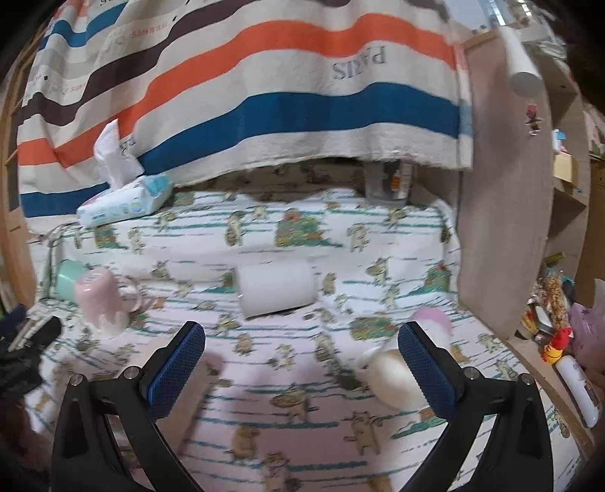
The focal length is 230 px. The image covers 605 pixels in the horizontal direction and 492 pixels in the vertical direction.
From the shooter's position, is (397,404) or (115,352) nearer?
(397,404)

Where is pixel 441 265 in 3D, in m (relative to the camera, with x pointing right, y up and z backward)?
(0.281, -0.020, -0.413)

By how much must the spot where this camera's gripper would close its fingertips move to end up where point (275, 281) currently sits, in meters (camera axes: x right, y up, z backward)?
(-0.039, 0.001, -0.187)

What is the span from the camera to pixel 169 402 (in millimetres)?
64

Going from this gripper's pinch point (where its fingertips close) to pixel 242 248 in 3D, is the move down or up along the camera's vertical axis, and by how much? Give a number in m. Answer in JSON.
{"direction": "up", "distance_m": 0.047}

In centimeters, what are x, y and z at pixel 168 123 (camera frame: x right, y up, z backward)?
(-25.1, 24.7, -33.2)

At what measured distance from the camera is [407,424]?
0.16 meters

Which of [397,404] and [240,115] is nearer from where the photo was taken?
[397,404]

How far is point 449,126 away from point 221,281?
1.526ft

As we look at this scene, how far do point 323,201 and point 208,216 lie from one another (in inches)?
7.58

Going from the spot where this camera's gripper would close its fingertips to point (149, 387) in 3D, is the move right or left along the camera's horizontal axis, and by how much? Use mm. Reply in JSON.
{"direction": "left", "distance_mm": 52}

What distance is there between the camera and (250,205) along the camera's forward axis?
375 mm

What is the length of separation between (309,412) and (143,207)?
39.7 cm

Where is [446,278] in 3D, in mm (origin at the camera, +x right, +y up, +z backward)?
(290, -46, -404)

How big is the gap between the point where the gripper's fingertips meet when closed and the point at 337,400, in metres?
0.13

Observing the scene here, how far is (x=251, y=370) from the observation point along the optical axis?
0.783 feet

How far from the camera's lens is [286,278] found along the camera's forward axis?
1.063ft

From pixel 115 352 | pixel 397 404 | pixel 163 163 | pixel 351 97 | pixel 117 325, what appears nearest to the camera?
pixel 397 404

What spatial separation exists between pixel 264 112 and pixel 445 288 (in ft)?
1.49

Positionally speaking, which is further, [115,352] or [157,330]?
[157,330]

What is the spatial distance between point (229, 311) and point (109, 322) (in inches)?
7.89

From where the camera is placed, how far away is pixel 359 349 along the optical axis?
0.898 ft

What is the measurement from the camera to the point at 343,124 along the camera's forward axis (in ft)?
1.10

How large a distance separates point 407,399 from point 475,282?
270mm

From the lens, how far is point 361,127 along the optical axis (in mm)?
317

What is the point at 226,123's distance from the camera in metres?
0.33

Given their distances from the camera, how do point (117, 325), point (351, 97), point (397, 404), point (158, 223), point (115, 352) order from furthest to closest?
1. point (158, 223)
2. point (351, 97)
3. point (117, 325)
4. point (115, 352)
5. point (397, 404)
